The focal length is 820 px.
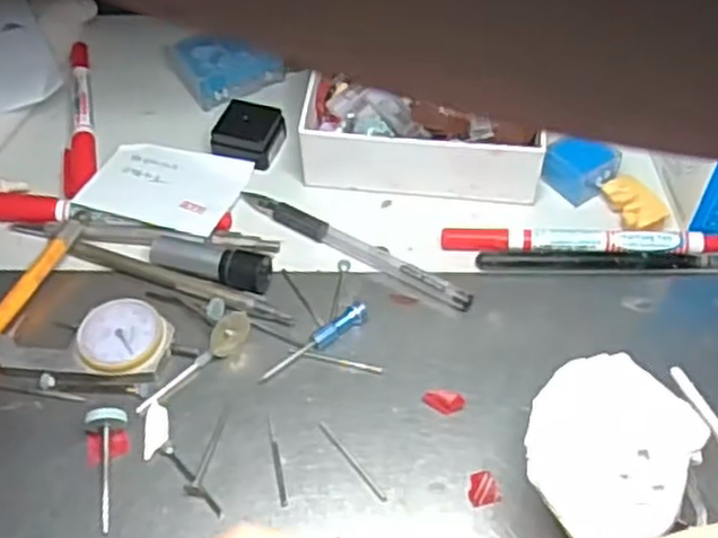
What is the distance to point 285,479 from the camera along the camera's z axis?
335mm

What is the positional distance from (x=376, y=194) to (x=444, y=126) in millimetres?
51

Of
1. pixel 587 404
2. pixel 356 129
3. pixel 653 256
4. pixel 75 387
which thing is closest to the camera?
pixel 587 404

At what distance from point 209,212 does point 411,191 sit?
107 millimetres

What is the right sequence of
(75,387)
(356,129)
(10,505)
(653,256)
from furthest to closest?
(356,129), (653,256), (75,387), (10,505)

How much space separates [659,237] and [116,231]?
0.272 metres

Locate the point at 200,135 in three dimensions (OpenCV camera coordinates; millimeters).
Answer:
(-92, -77, 473)

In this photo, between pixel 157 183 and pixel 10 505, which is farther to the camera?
pixel 157 183

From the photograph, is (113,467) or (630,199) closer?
(113,467)

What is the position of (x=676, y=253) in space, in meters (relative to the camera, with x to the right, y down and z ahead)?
(0.156, -0.008, 0.402)

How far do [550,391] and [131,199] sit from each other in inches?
9.65

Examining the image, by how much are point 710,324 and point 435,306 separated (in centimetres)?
12.8

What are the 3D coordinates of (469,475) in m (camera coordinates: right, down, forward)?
(0.045, 0.084, 0.336)

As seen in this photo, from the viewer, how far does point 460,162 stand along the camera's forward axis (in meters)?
0.426

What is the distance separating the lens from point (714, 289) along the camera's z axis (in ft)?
1.302

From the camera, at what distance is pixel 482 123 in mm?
436

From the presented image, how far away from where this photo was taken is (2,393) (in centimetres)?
36.3

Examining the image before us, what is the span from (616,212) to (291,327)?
0.585ft

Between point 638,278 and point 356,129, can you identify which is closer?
point 638,278

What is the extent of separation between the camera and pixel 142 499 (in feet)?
1.081

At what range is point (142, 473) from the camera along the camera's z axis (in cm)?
33.7

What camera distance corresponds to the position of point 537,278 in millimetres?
398

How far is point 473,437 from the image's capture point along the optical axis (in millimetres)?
345
